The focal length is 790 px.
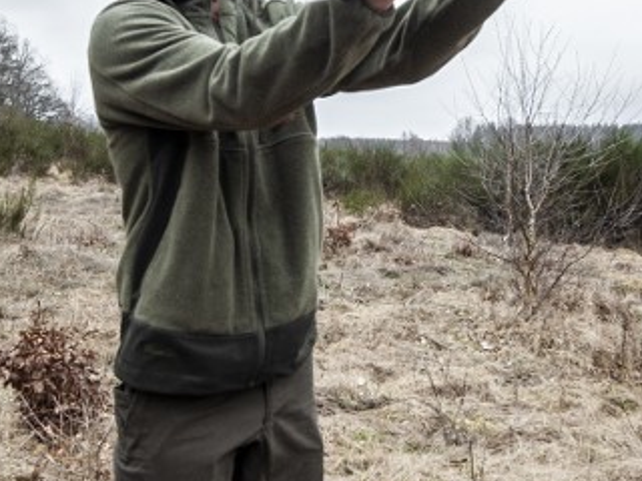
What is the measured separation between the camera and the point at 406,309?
755cm

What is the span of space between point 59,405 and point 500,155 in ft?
20.5

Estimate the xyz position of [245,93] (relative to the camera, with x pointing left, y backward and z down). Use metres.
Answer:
(0.11, -1.12, -0.21)

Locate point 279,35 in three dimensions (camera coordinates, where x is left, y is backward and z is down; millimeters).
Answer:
(58, -1098, -285)

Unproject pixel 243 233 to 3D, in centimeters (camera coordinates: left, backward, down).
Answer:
(15, -148, -1)

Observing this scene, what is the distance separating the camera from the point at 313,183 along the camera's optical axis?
1641 mm

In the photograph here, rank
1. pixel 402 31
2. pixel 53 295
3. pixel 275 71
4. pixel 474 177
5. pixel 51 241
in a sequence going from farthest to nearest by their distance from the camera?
pixel 474 177 → pixel 51 241 → pixel 53 295 → pixel 402 31 → pixel 275 71

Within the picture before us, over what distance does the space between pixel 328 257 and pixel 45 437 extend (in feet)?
20.2

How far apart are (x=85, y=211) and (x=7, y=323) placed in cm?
631

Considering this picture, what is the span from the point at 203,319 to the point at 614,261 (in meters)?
10.8

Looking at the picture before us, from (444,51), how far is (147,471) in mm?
939

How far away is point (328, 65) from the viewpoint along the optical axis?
1.07 m

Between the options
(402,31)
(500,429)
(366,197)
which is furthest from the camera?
(366,197)

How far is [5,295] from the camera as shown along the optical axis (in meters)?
6.69

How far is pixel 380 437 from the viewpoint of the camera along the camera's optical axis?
4.48 meters

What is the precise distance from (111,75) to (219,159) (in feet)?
0.80

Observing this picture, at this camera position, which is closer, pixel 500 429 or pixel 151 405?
pixel 151 405

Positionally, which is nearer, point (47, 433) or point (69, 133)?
point (47, 433)

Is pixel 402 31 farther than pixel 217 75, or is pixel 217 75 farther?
pixel 402 31

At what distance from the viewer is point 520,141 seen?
27.5 ft

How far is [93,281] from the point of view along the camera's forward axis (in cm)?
759

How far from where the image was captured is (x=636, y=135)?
1272cm

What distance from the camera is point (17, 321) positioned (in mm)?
5968
